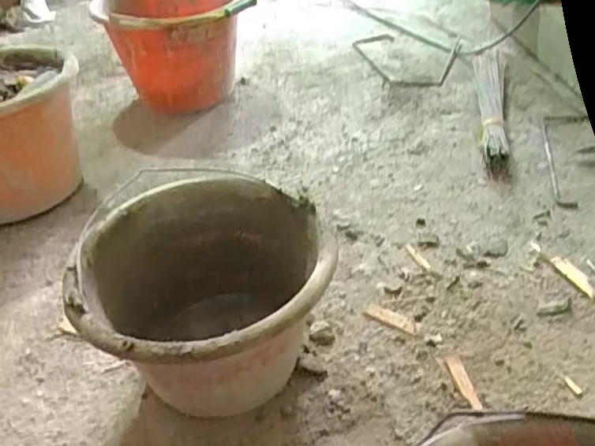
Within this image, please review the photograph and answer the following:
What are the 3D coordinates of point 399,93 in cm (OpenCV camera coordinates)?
(19.4, -24.6, 114.1)

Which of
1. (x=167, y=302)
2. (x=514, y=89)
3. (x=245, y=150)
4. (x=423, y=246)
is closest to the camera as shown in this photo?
(x=167, y=302)

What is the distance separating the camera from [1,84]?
31.50 inches

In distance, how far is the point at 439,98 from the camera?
111.5cm

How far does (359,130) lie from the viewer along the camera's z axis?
1047 mm

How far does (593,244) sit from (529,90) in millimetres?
457

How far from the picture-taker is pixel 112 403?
62.3 centimetres

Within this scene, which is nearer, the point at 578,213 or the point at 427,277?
the point at 427,277

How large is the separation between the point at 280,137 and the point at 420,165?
248mm

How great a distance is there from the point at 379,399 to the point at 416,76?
77.7 centimetres

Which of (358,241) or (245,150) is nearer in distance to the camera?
(358,241)

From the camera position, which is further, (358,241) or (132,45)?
(132,45)

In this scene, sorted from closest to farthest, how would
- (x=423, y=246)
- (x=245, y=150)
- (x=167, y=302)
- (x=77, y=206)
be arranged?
(x=167, y=302) → (x=423, y=246) → (x=77, y=206) → (x=245, y=150)

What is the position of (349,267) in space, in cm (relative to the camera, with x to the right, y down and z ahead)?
(6.6, 5.6, 75.8)

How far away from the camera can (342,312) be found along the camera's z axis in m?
0.697

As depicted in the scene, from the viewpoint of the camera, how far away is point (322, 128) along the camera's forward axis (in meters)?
1.062

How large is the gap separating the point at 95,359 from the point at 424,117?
2.231 ft

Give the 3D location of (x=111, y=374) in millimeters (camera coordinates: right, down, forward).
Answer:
(-200, 163, 648)

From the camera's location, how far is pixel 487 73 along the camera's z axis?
3.582 ft

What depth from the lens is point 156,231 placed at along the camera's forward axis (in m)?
0.649

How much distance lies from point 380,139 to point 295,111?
19.1 centimetres

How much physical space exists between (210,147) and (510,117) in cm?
51.3

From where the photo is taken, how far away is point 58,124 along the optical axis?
0.810 m
